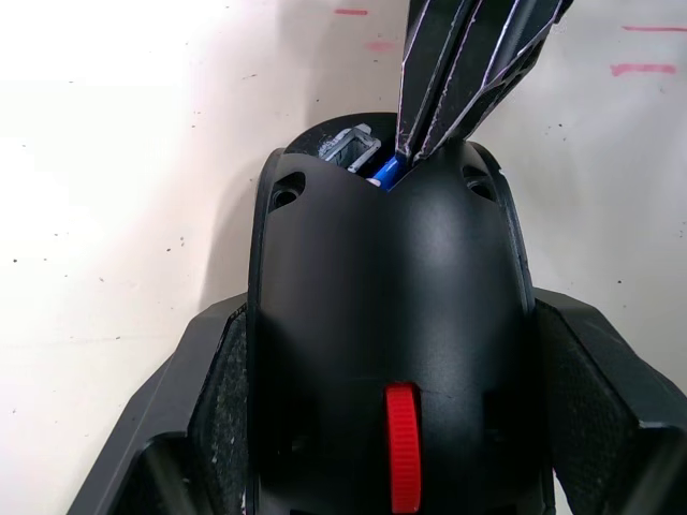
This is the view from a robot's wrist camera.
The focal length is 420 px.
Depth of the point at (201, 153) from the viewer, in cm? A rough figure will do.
13cm

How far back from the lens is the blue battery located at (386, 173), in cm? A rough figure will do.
9cm

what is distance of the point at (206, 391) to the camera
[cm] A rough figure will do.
6cm

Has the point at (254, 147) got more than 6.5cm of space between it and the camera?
yes

